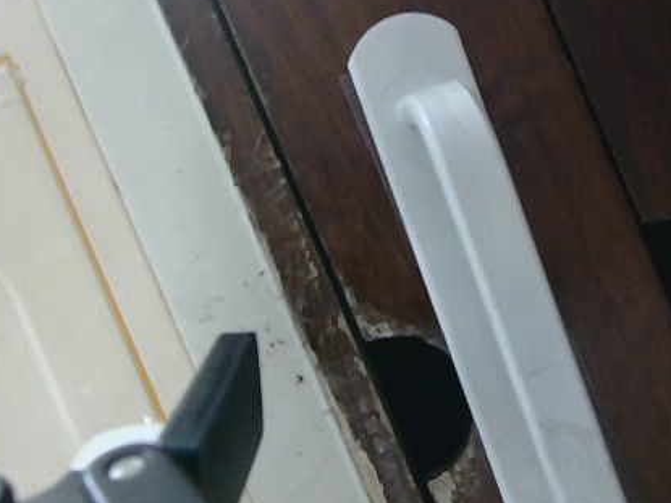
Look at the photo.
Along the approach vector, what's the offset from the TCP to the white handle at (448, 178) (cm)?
1.1 cm
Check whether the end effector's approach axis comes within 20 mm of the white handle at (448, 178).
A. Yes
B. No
B
